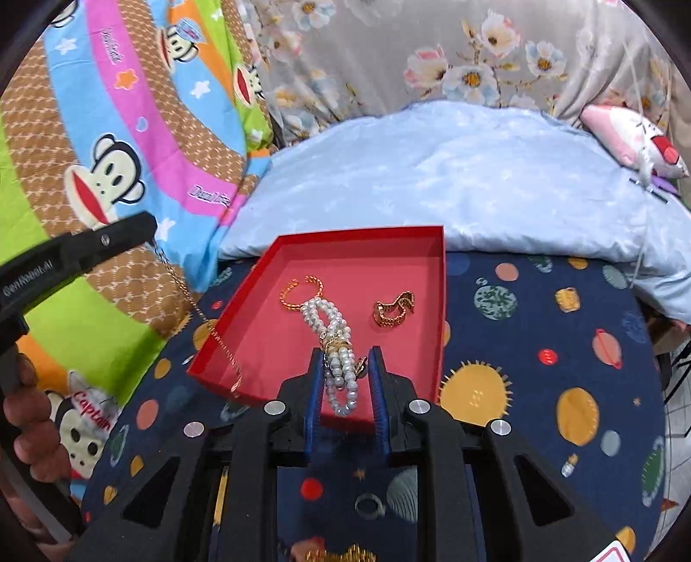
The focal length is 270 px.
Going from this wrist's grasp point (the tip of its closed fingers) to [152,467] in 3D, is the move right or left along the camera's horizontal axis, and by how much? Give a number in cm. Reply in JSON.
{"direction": "left", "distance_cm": 5.0}

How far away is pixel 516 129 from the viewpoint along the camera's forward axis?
615mm

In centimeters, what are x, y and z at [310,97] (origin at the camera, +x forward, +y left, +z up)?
(88.2, 15.0, 79.4)

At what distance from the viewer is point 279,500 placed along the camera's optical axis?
0.173 metres

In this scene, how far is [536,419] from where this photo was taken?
0.544 feet

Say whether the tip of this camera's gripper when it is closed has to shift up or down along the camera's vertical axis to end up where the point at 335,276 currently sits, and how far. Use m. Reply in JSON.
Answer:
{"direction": "up", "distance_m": 0.057}

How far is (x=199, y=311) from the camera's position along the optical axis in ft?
1.282

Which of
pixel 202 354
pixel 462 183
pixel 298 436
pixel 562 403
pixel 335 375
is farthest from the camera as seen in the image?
pixel 462 183

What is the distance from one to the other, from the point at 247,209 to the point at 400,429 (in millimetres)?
563

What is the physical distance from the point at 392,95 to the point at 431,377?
1.031 metres

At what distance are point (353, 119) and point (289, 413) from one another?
3.756 feet

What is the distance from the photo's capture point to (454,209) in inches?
14.00

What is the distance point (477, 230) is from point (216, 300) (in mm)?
405

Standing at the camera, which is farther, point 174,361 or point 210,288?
point 210,288

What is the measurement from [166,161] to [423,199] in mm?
585

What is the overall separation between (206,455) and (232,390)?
17.2 cm

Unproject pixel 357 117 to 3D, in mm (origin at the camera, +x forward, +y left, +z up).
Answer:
(937, -44, 714)

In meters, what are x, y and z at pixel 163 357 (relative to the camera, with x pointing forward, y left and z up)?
(0.335, 0.285, -0.103)

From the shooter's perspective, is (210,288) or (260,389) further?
(210,288)

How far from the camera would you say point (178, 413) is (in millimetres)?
255

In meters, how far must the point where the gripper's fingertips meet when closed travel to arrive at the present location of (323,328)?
0.025

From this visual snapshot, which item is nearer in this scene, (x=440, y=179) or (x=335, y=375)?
(x=335, y=375)

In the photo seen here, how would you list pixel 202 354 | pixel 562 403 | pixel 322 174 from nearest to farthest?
pixel 562 403 < pixel 202 354 < pixel 322 174

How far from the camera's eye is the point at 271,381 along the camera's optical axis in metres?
0.266

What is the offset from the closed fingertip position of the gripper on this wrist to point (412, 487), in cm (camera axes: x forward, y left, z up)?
(3.0, -4.9, -11.3)

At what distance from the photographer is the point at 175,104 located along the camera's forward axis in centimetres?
47.8

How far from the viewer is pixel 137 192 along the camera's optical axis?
403 millimetres
